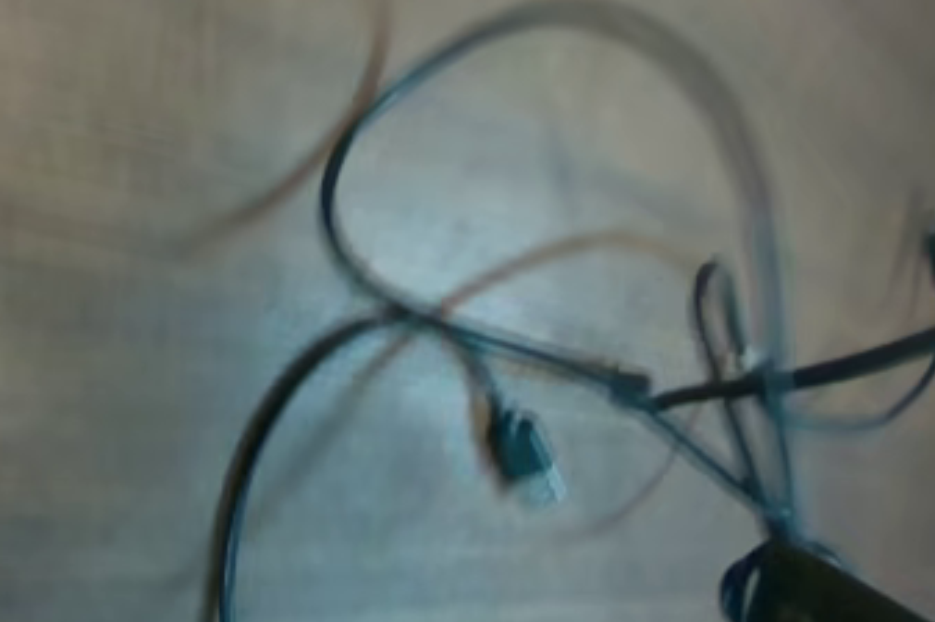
sideways move to the plug at x=522, y=456	50 mm to the right
range to the plug at x=522, y=456	267 mm
